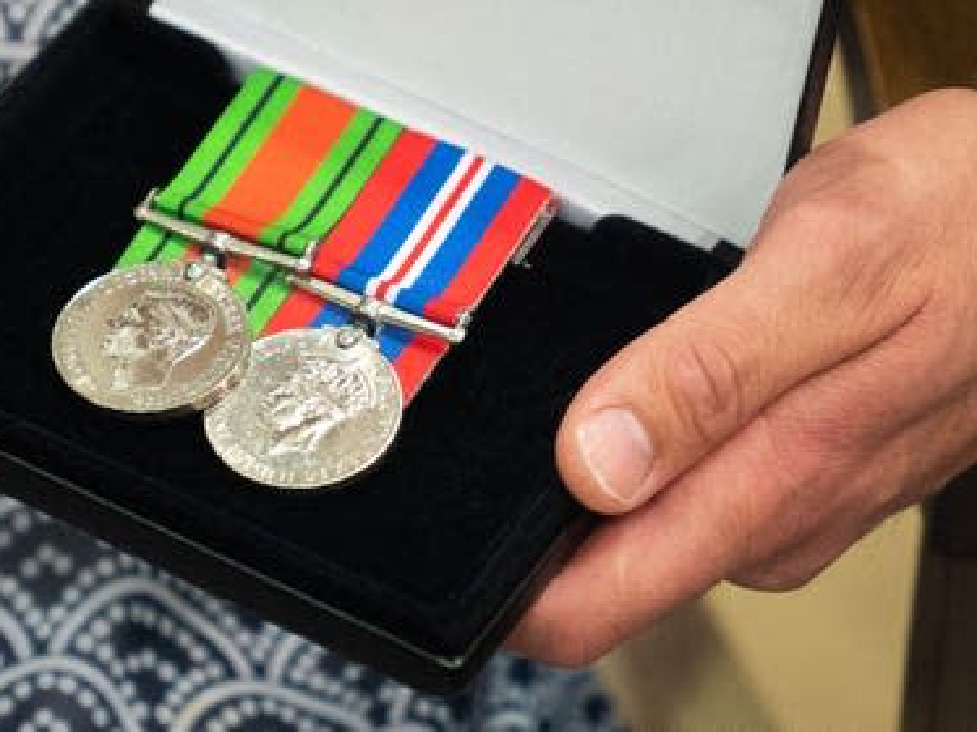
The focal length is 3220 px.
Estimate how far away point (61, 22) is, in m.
0.66
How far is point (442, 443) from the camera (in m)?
0.59
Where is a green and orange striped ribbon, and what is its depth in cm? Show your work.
Location: (270, 181)
Opposite edges: (118, 265), (353, 105)
Size in pixels = sqrt((353 - 118)^2 + (265 - 105)^2) = 284 px
Physical size: about 5.6 cm
Distance from the camera = focal length * physical size / size in pixels = 3220 * 5.6 / 284 = 63.5 cm
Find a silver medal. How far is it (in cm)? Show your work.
Location: (309, 411)
Opposite edges: (215, 450), (393, 375)
Size in pixels = sqrt((393 - 215)^2 + (450 - 375)^2) = 193 px
Physical size: about 3.5 cm
Distance from the camera = focal length * physical size / size in pixels = 3220 * 3.5 / 193 = 58.4 cm
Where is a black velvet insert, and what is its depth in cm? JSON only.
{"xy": [160, 474], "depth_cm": 57.2}
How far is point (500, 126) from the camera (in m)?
0.64
